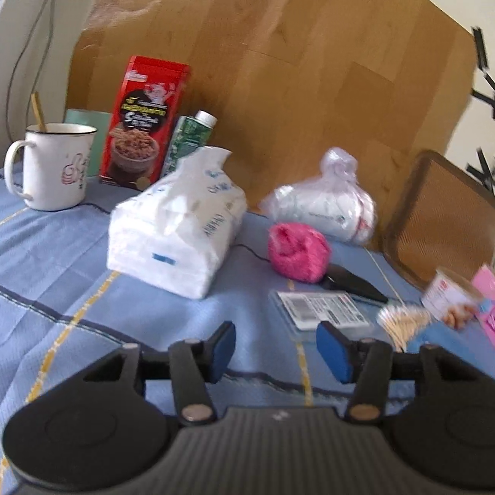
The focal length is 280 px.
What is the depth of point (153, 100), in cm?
29.6
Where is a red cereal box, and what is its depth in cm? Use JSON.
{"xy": [142, 122], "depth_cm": 30.6}
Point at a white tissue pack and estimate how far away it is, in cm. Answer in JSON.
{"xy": [177, 225], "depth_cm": 18.1}
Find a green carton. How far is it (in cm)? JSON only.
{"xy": [188, 143], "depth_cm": 33.9}
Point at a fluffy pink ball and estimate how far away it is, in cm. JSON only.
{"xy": [298, 251], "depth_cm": 26.9}
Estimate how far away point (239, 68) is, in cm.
39.1
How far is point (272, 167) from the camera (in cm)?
48.4
